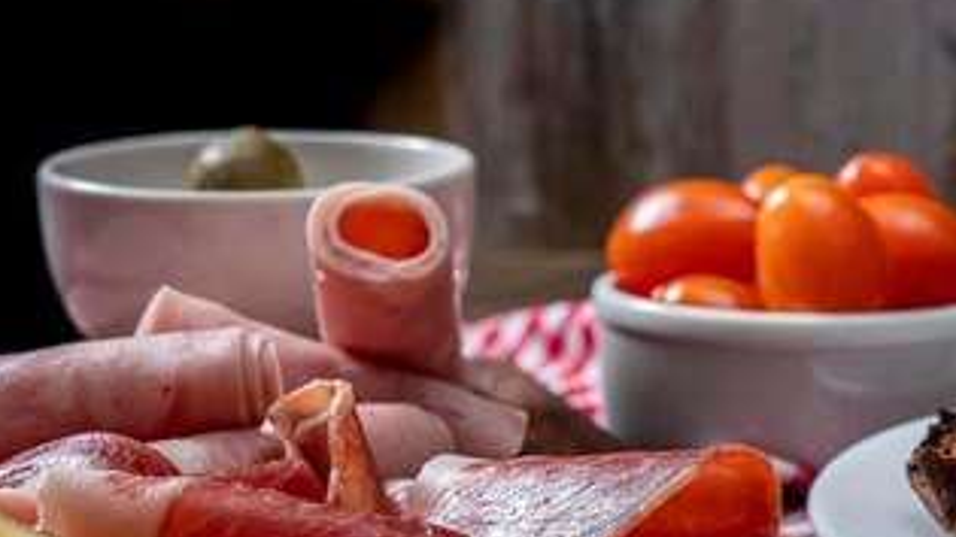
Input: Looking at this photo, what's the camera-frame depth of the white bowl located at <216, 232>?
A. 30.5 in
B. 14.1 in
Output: A
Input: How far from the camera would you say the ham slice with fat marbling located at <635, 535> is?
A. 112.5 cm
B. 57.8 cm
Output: B
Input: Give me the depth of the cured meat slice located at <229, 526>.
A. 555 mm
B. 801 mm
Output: A
